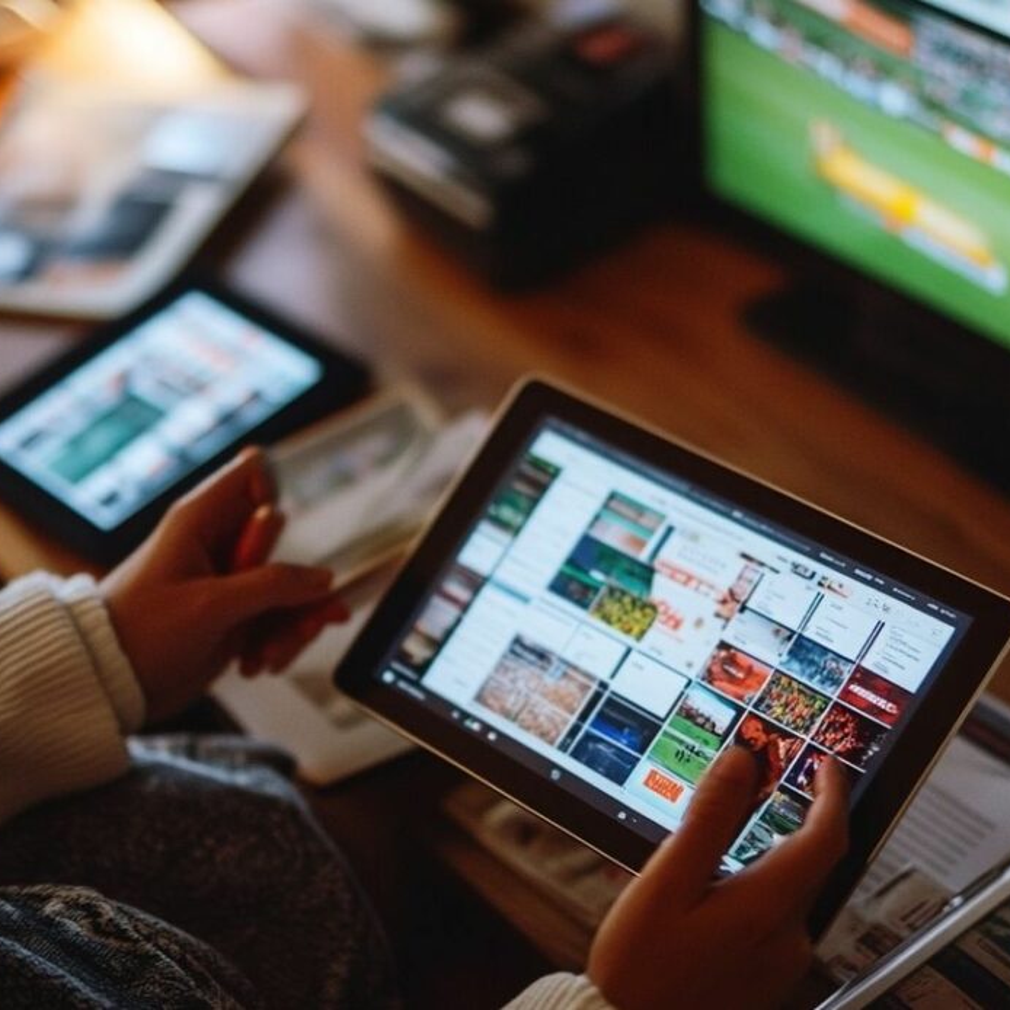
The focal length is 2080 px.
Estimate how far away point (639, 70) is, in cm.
106.5
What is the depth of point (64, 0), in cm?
130.6
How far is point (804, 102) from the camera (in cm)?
92.4
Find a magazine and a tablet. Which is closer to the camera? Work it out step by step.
Magazine: at (92, 197), depth ≈ 111.9 cm
Tablet: at (665, 641), depth ≈ 74.8 cm
Comparison: 74.8 < 111.9
Closer: tablet
